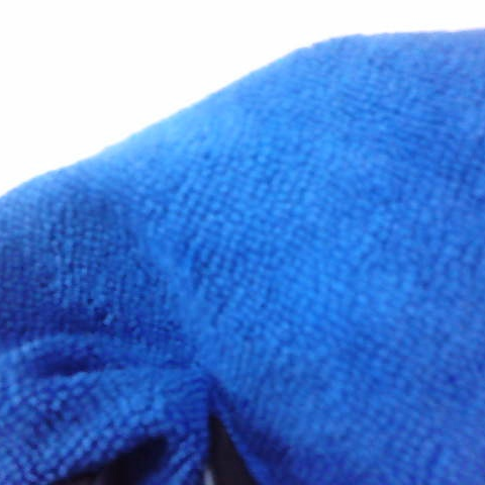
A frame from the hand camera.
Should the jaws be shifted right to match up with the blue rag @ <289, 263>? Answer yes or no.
yes
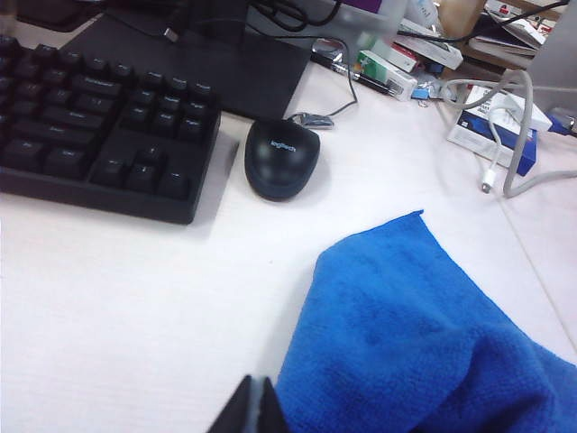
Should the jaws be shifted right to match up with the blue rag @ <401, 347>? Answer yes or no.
yes
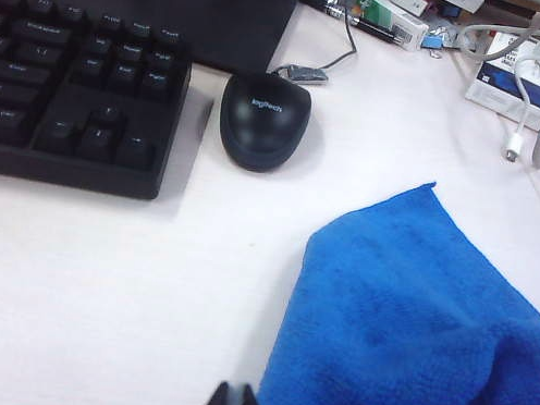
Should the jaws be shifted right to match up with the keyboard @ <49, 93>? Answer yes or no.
no
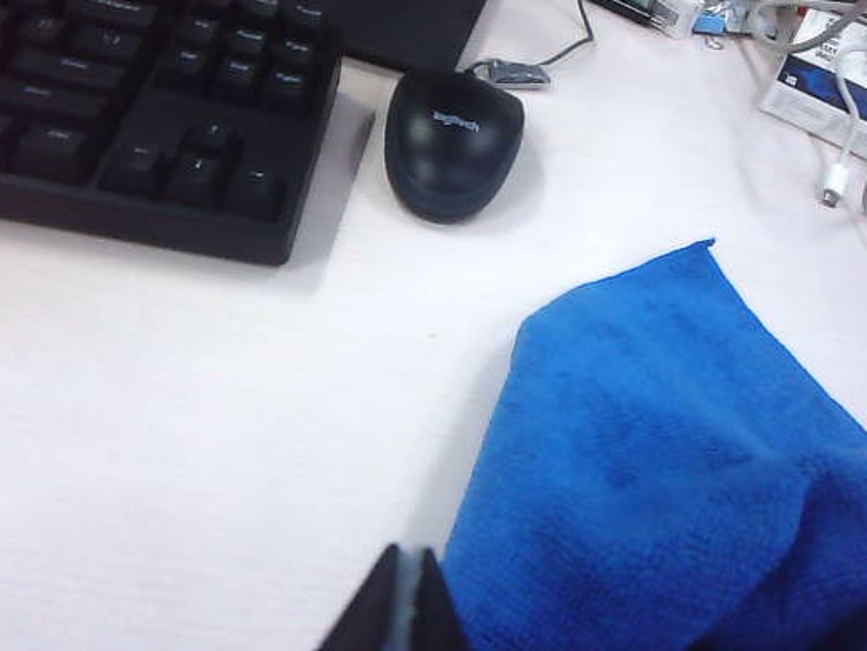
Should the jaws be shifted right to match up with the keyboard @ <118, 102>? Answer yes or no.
no
